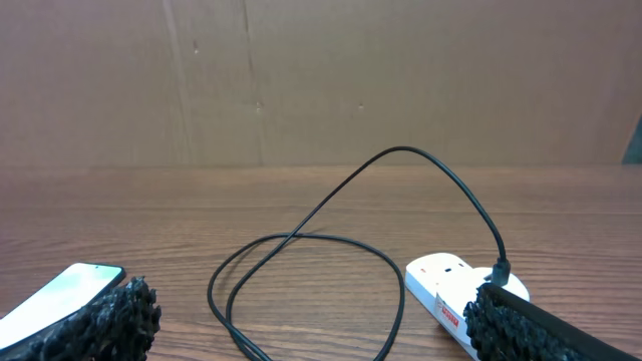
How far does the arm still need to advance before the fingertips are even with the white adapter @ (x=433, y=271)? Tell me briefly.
18.6 centimeters more.
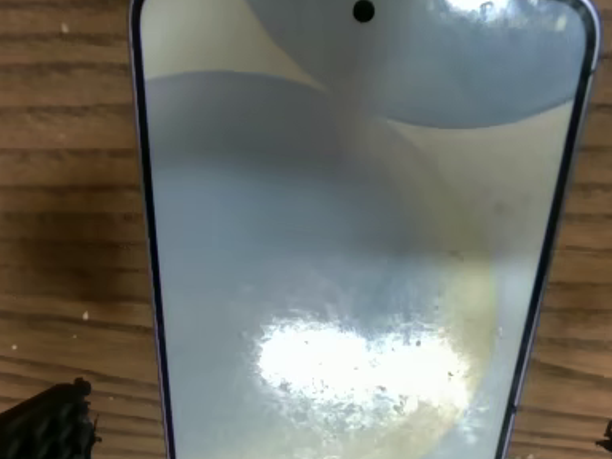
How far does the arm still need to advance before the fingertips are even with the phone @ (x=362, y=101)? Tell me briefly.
2.5 centimeters more.
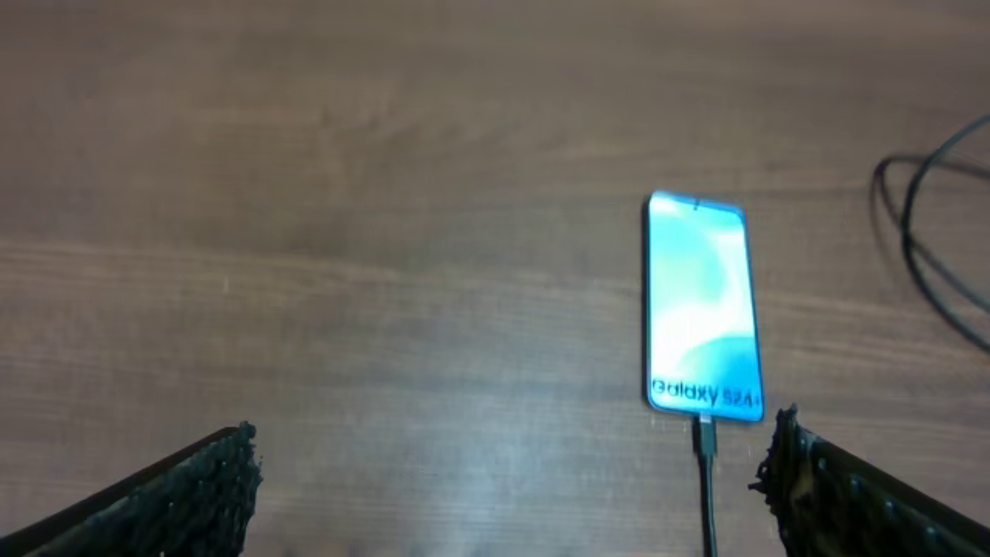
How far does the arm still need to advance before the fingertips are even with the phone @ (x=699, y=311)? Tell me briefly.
21.9 centimeters more.
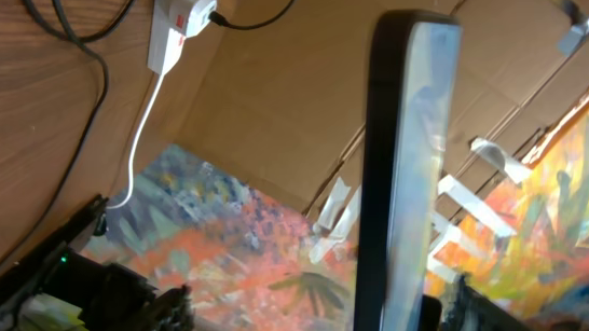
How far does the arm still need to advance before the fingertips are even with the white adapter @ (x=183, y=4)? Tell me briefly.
37.1 centimeters more.
